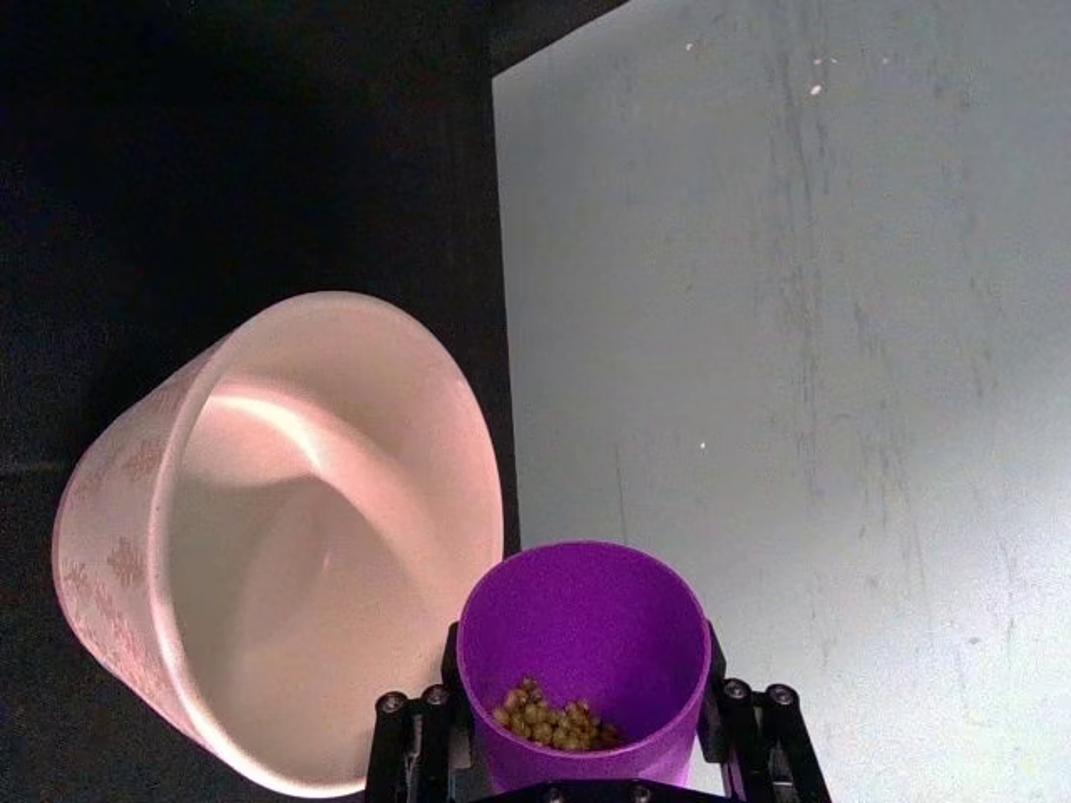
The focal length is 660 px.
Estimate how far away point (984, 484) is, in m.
0.535
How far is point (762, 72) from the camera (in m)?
0.636
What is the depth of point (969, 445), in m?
0.541
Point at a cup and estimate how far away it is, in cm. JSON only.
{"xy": [276, 534], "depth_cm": 23.2}
